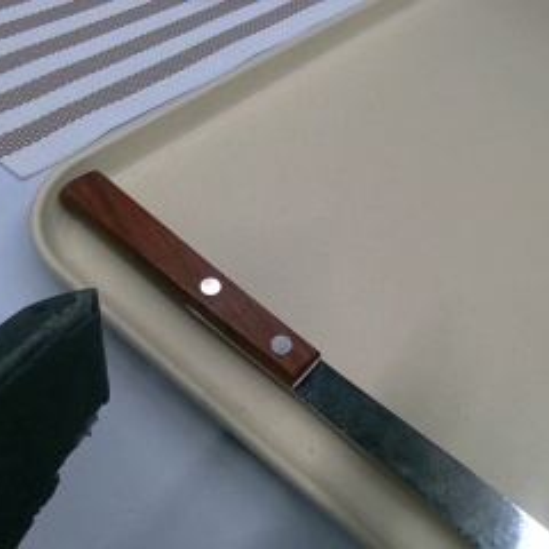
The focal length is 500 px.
Operator: If this photo were printed mirror-reversed across a two-page spread, which page would the beige tray located at x=479, y=161 be on, right or left?
Robot: Left
Operator: In which direction, right or left, would the striped placemat located at x=40, y=72 travel across the frame if it were brought toward the middle?
Robot: Right
Operator: Ignoring the half of the frame that the part of the beige tray located at x=479, y=161 is in, which half remains to look at, left or right?
Robot: Left
